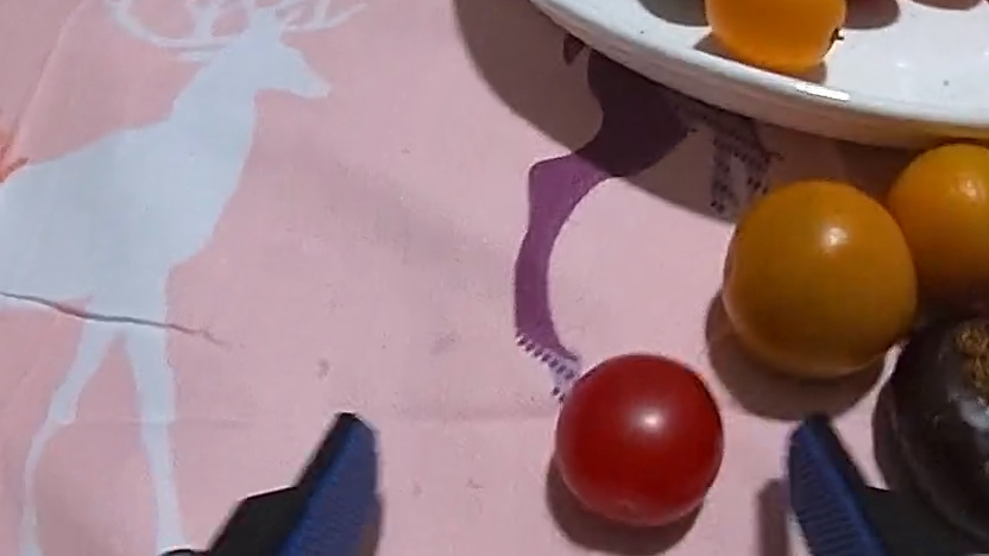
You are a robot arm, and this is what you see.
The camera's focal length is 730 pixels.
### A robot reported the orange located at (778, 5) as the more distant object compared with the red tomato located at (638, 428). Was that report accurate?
Yes.

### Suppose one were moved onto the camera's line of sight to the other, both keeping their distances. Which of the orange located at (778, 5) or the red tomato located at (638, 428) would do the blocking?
The red tomato.

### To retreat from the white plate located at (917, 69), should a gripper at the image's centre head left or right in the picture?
Left.

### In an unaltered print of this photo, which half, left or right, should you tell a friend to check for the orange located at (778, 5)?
Right.

